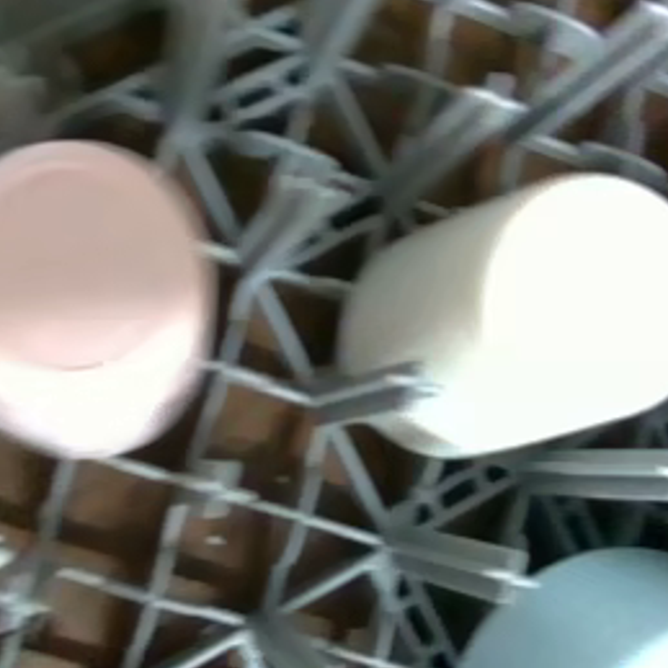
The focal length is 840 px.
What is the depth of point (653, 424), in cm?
29.1
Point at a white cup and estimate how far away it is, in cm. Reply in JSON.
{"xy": [540, 297], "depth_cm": 18.5}
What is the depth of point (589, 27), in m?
0.292
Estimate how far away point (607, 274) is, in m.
0.187
